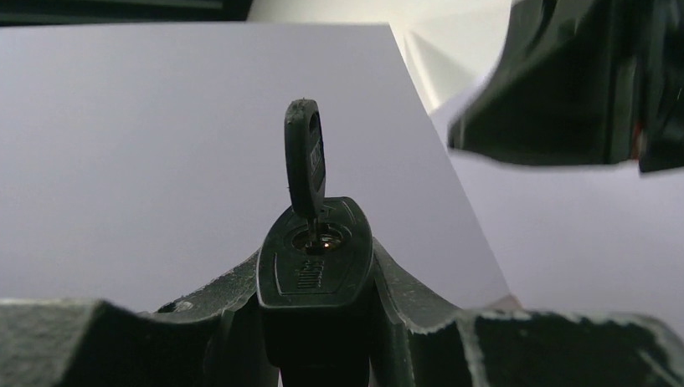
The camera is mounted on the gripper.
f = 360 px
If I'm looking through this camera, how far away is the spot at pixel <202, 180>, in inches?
30.9 in
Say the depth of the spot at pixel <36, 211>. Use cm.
65.6 cm
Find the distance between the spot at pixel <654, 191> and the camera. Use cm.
68.5 cm
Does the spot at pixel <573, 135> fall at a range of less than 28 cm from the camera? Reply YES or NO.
YES
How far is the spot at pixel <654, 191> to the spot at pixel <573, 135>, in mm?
702 mm
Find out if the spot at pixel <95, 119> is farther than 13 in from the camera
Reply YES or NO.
YES
